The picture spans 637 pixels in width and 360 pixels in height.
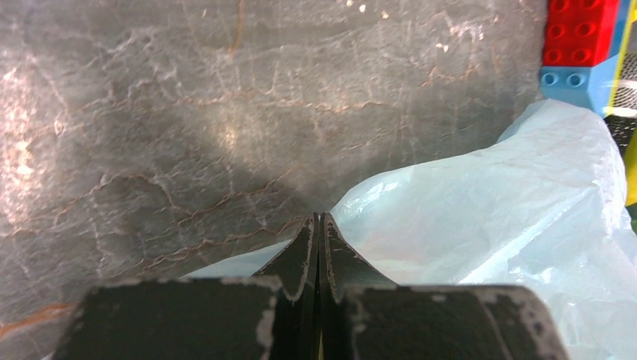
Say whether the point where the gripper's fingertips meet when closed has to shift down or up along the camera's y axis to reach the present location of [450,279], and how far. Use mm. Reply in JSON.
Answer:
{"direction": "down", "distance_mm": 30}

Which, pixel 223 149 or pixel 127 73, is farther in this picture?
pixel 223 149

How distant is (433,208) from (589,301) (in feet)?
0.389

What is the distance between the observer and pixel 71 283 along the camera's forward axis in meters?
0.112

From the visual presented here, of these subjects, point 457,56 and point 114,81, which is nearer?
point 114,81

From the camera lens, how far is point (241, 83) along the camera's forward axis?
123mm

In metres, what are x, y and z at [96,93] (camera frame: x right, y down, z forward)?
(-0.070, -0.027, 0.099)

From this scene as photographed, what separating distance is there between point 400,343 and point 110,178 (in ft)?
0.369

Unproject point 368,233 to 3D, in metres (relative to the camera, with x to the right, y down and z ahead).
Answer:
(0.022, 0.026, 0.164)

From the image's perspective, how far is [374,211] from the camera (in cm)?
16.4

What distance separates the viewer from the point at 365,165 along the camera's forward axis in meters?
0.170

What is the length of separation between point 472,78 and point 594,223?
0.353ft

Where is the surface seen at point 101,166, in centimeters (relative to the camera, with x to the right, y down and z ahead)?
(-7.3, -0.5, 10.6)

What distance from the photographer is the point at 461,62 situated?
186 millimetres

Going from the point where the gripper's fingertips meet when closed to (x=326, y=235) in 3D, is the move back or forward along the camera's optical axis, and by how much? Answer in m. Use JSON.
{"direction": "back", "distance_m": 0.036}

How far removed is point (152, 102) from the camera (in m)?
0.108

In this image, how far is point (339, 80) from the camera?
5.74 inches

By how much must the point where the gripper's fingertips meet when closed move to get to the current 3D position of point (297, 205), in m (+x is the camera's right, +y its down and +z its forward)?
(-0.011, -0.007, 0.004)

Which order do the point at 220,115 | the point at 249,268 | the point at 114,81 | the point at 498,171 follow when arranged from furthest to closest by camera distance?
the point at 498,171 → the point at 249,268 → the point at 220,115 → the point at 114,81

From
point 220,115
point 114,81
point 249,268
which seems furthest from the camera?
point 249,268

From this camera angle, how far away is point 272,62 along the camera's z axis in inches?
4.99

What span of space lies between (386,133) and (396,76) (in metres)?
0.029

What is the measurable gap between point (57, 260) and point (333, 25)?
0.134m

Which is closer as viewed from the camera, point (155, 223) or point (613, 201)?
point (155, 223)

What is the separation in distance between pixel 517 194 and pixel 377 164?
76 mm

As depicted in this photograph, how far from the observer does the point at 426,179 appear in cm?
17.1

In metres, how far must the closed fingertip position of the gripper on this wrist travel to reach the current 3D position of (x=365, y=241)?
0.029
